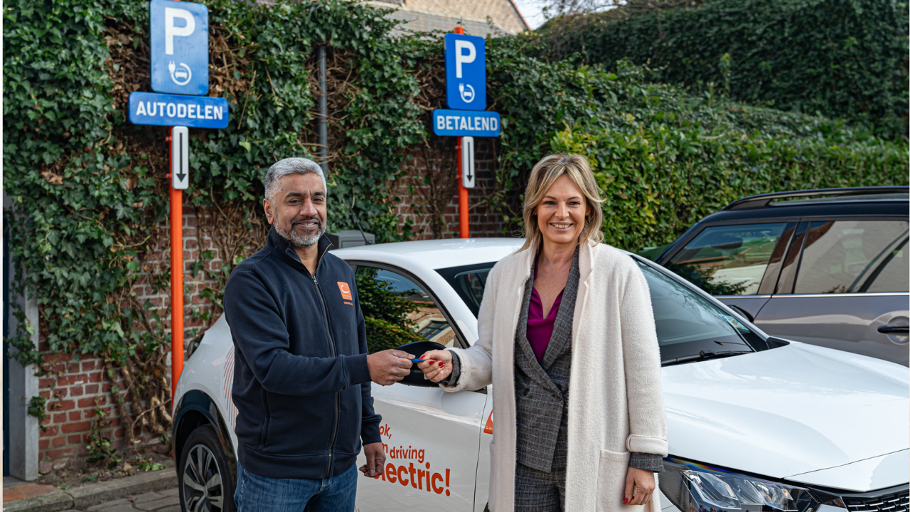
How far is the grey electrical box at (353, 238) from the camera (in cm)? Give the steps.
Opposite edges: (329, 241), (374, 234)
Real span ≈ 33.6 cm
Span in the image = √((374 - 329)² + (241 - 234)²) = 46 px
Focal length ≈ 750 px
Distance from the camera = focal length × real span / span in the image = 750 × 33.6 / 46 = 547.8 cm
